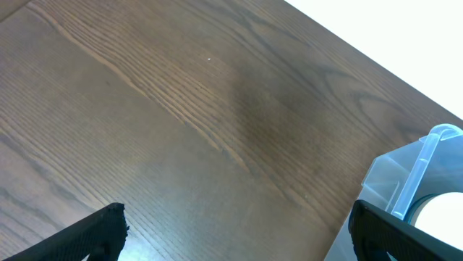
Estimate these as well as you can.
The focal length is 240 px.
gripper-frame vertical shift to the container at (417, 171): 10cm down
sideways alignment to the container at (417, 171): 23cm right
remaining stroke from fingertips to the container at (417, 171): 17cm
